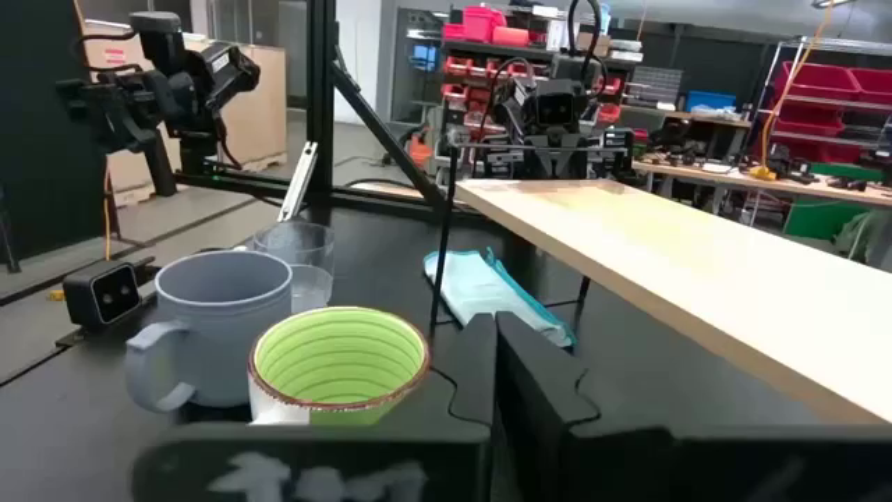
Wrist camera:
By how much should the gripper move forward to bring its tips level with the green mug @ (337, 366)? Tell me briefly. The along-axis distance from the fingertips to the green mug @ (337, 366) works out to 13.1 cm.
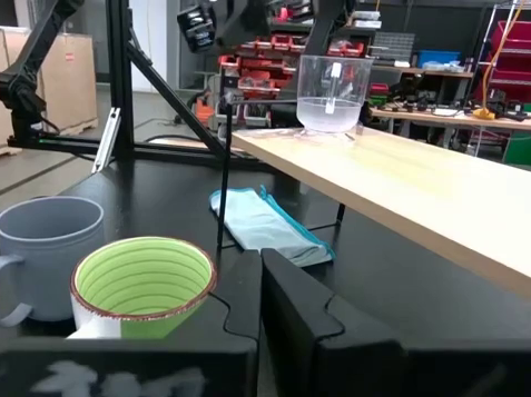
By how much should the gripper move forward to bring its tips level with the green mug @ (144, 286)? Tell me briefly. The along-axis distance from the fingertips to the green mug @ (144, 286) works out to 13.1 cm.
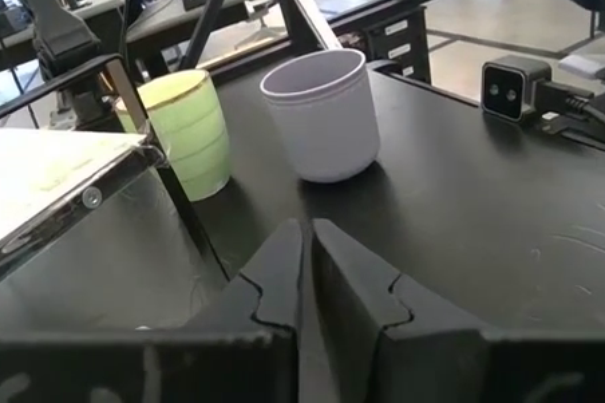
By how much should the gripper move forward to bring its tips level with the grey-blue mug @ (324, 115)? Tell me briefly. The along-axis distance from the fingertips to the grey-blue mug @ (324, 115) works out to 22.1 cm.
